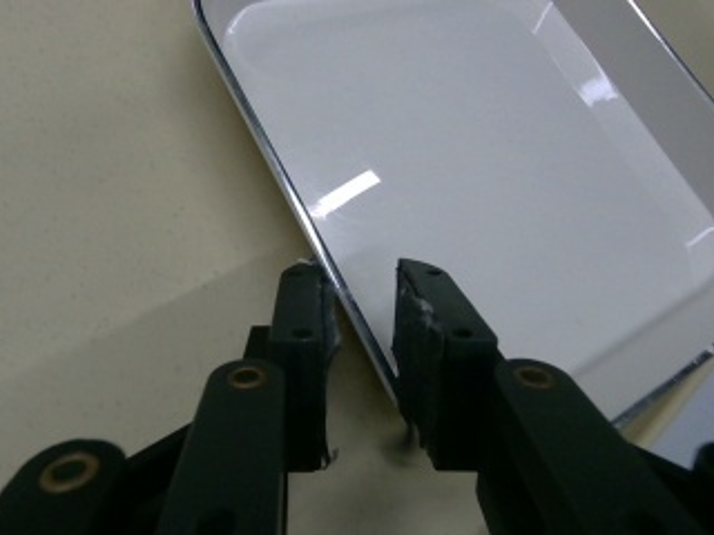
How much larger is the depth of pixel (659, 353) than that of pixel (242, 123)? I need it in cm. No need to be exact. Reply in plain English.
My estimate is 2 cm.
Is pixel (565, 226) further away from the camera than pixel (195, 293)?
Yep
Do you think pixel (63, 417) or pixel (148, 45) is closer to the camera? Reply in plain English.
Pixel (63, 417), it seems.
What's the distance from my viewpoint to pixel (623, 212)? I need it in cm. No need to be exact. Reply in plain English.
That's 17 cm.
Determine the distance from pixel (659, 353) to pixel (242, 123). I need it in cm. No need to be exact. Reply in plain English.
Just about 14 cm.
